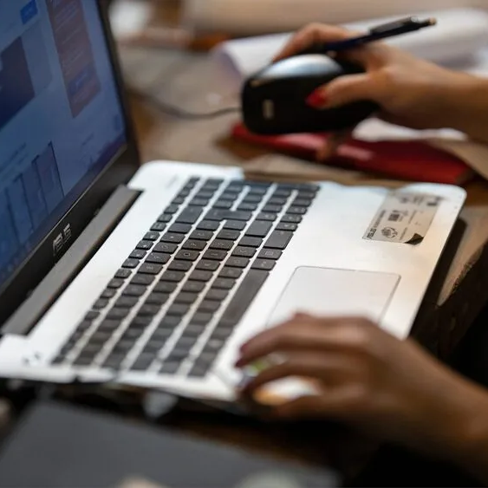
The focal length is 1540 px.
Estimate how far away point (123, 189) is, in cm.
118.5
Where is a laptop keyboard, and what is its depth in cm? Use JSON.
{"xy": [191, 279], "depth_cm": 106.0}
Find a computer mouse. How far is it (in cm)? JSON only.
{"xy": [292, 94], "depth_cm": 125.6}
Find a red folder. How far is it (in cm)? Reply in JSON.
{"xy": [372, 156], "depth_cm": 126.2}
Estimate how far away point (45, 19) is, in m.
1.084
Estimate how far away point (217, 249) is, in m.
1.098
